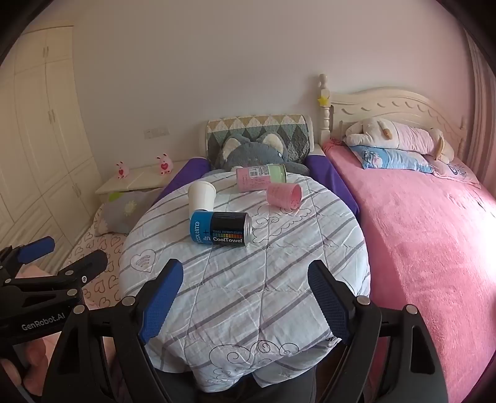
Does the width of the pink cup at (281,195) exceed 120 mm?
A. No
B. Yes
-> A
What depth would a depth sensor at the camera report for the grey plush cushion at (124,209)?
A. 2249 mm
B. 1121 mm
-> B
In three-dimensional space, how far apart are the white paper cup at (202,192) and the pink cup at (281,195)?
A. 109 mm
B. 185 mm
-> B
